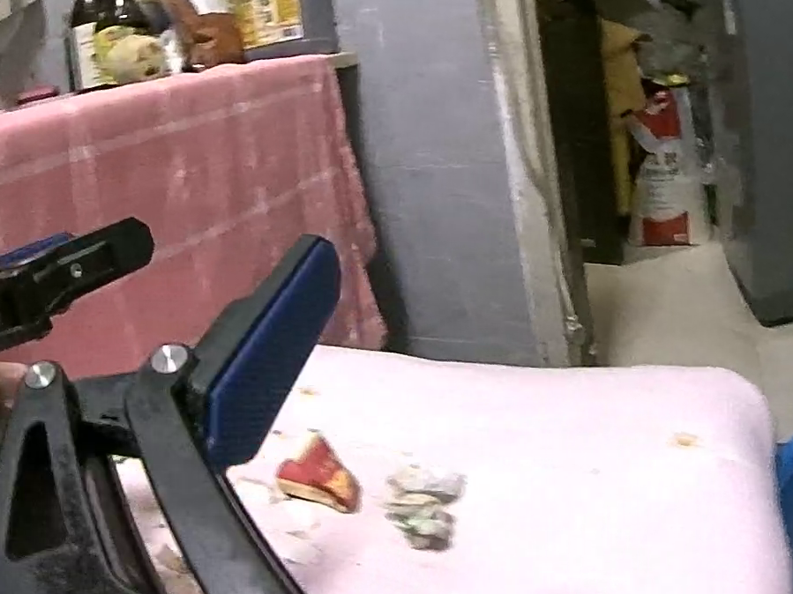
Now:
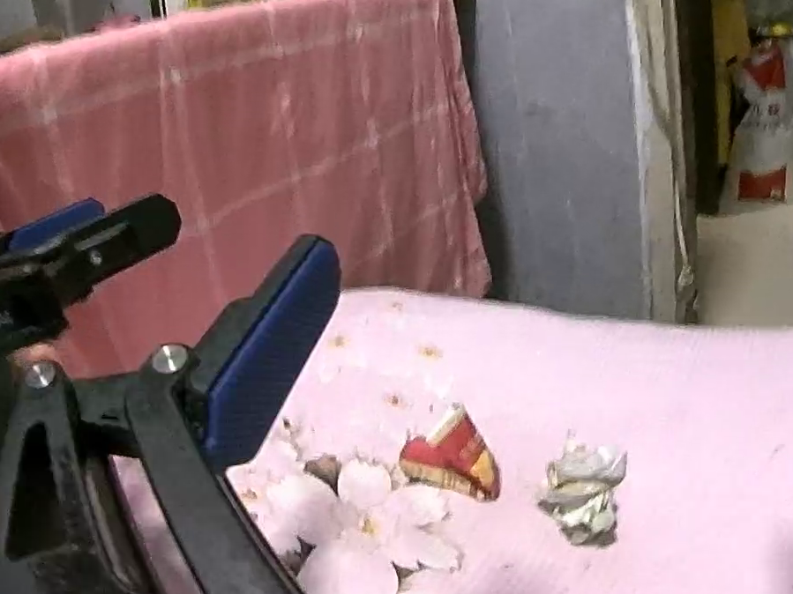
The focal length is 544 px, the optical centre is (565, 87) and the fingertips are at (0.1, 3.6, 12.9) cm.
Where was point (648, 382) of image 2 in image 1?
[492, 415]
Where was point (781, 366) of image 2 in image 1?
[613, 400]
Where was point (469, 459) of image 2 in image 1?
[327, 476]
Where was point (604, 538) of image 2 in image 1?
[439, 544]
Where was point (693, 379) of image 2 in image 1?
[536, 413]
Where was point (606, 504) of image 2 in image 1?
[436, 514]
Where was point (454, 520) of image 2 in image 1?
[321, 528]
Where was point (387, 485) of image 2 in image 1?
[267, 499]
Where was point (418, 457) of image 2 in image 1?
[289, 476]
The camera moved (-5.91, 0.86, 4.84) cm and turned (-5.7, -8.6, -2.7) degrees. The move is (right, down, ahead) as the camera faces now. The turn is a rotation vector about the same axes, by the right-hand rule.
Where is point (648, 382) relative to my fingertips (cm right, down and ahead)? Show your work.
In image 1: (492, 415)
Lens distortion: too large to triangulate
Depth by eye ≈ 28.6 cm
Right of the camera ≈ 4.9 cm
Down from the camera ≈ 17.5 cm
From the fingertips = (right, down, depth) - fingertips = (4.9, 17.5, 28.6) - (0.1, 3.6, 12.9) = (4.8, 13.9, 15.7) cm
Is that point where the fingertips would close? no
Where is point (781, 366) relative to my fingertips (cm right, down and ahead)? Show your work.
In image 1: (613, 400)
Lens distortion: too large to triangulate
Depth by eye ≈ 27.3 cm
Right of the camera ≈ 12.9 cm
Down from the camera ≈ 16.6 cm
From the fingertips = (right, down, depth) - fingertips = (12.9, 16.6, 27.3) - (0.1, 3.6, 12.9) = (12.8, 13.0, 14.4) cm
Is that point where the fingertips would close? no
